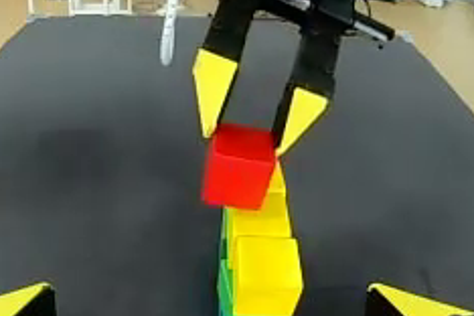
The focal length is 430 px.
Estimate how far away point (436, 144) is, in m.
0.447
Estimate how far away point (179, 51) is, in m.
0.591
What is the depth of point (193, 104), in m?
0.482
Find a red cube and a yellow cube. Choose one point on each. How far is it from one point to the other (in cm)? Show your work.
Red cube: pixel (242, 154), depth ≈ 20.1 cm
Yellow cube: pixel (264, 262), depth ≈ 19.6 cm
Difference in the image plane ≈ 5.2 cm
Depth difference = 20.1 - 19.6 = 0.5 cm
Straight-line distance = √(difference in the image plane² + depth difference²) = √(5.2² + 0.5²) = 5.2 cm
